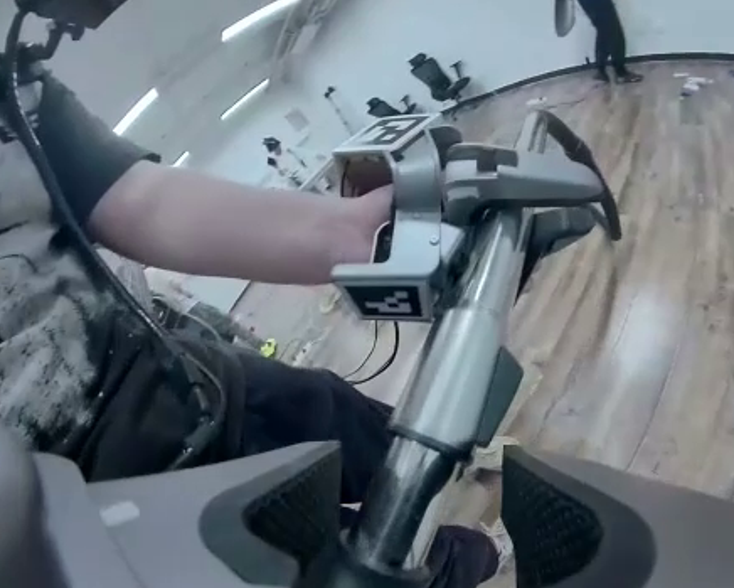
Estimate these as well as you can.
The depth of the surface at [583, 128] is 1.337 meters.
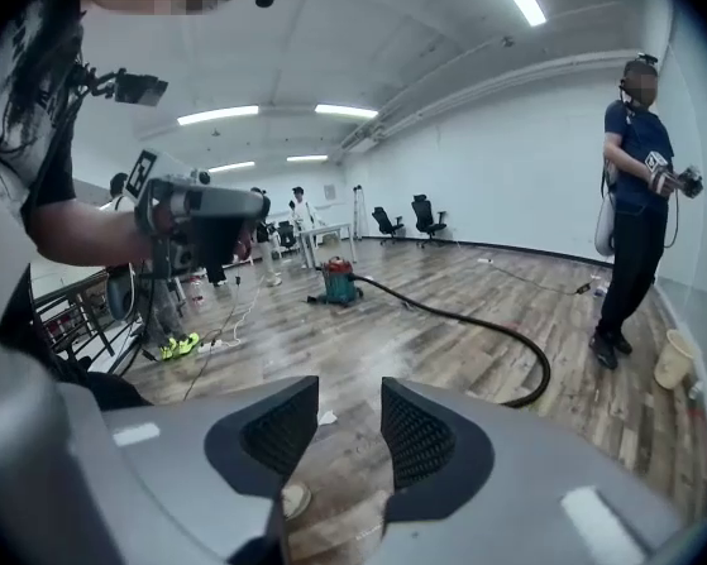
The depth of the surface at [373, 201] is 5.713 meters.
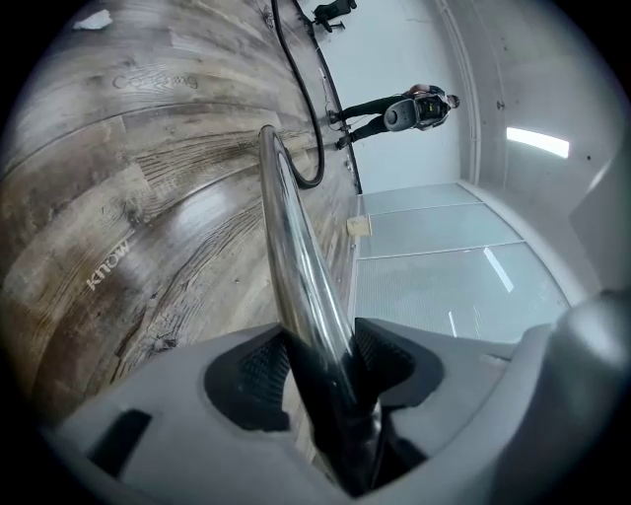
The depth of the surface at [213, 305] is 0.263 meters.
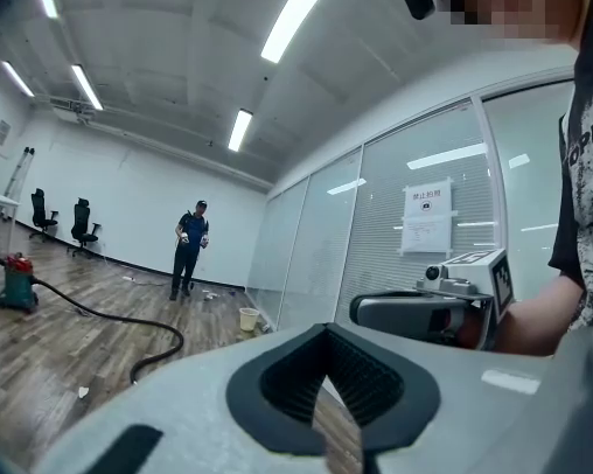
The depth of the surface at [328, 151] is 2.340 meters.
